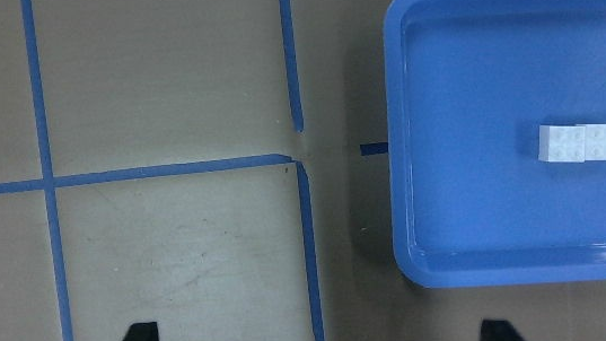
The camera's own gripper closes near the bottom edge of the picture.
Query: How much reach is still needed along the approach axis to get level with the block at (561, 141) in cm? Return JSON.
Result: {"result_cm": 30.7}
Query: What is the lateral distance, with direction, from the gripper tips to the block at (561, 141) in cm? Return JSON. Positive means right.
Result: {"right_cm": 23.6}
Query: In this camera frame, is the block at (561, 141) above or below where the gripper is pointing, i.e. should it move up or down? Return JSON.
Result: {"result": "up"}
